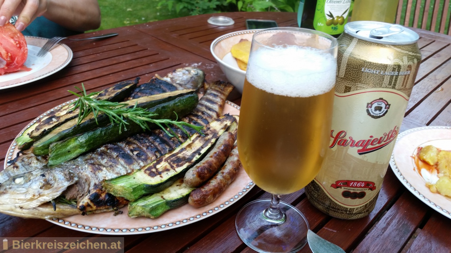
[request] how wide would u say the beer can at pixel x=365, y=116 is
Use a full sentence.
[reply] Width-wise, the beer can at pixel x=365, y=116 comes in at 2.1 inches.
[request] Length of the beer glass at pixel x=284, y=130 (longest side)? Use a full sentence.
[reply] End to end, the beer glass at pixel x=284, y=130 spans about 6.9 inches.
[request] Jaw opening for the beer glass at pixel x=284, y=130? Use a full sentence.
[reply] The width across the beer glass at pixel x=284, y=130 works out to 2.8 inches.
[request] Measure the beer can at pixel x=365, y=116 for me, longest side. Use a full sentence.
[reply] Judging from the image, the beer can at pixel x=365, y=116 is about 6.2 inches long.
